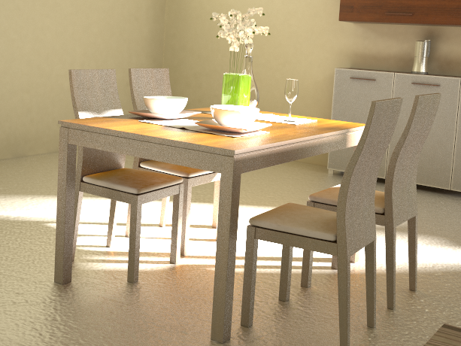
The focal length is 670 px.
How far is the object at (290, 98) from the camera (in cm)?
364.3
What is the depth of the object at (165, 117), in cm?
349.0
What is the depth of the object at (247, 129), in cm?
314.3
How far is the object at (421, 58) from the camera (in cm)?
598.1
